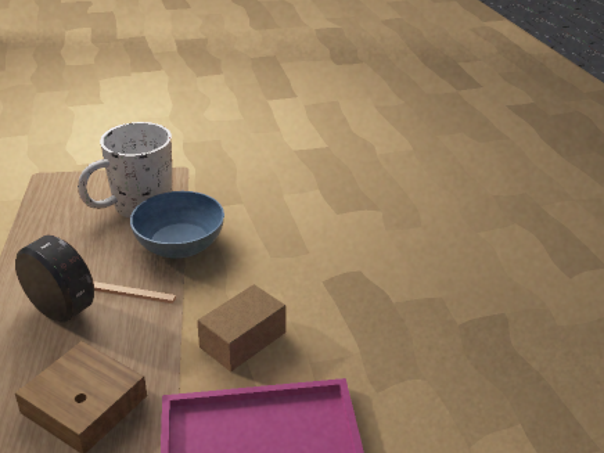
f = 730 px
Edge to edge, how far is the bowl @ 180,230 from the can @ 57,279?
85 millimetres.
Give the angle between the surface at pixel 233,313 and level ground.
0°.
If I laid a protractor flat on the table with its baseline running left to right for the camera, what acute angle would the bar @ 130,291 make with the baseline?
12°.
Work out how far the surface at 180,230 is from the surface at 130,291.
114 millimetres.
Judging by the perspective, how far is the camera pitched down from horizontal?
36°.
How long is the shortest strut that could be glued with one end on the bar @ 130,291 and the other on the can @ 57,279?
13 millimetres.
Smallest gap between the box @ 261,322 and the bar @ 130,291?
69 millimetres.
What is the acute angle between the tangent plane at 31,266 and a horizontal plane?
90°.
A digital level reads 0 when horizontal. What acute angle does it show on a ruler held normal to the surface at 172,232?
89°.
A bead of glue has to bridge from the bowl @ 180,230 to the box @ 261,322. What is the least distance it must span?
92 millimetres.
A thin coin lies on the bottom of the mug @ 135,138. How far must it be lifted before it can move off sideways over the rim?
91 millimetres.
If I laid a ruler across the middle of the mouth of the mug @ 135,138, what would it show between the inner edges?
77 millimetres.
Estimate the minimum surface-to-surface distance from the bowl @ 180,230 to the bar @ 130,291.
45 millimetres.
